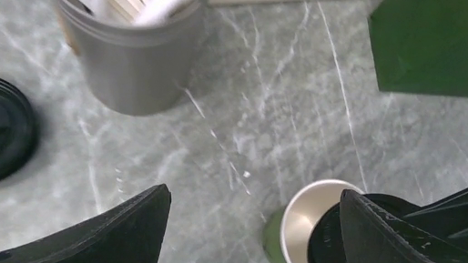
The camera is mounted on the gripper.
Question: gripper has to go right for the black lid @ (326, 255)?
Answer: yes

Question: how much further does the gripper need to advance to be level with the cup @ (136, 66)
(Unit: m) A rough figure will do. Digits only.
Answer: 0.14

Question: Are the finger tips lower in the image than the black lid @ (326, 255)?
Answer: no

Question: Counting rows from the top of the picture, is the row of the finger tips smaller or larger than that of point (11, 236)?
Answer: smaller

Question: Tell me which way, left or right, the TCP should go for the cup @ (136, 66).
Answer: left

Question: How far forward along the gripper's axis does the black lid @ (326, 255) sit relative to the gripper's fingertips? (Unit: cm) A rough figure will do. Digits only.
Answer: 2

